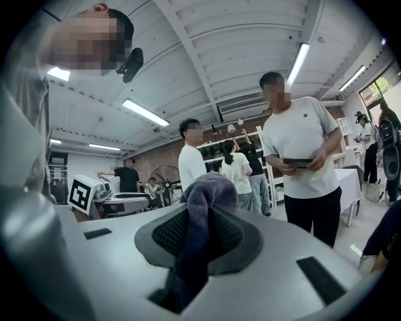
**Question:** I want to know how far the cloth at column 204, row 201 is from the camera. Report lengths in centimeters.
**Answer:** Around 9.3 cm

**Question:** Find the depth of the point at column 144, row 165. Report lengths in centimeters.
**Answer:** Around 399.9 cm

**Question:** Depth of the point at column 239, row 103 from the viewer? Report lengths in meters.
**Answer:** Around 2.094 m

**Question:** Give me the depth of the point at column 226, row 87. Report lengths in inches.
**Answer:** Around 70.9 in

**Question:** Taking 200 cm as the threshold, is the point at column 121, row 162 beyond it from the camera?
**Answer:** Yep

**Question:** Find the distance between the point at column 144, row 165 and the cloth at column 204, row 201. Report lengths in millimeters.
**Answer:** Around 4703 mm

